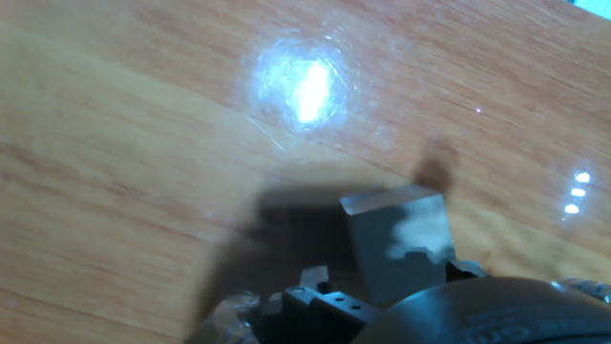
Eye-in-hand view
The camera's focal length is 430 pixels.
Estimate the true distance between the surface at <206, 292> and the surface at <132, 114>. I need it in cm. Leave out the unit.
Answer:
14.4
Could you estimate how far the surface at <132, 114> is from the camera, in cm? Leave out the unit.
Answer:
31.9
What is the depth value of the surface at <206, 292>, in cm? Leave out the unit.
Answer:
33.0
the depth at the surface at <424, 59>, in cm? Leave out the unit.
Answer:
32.4
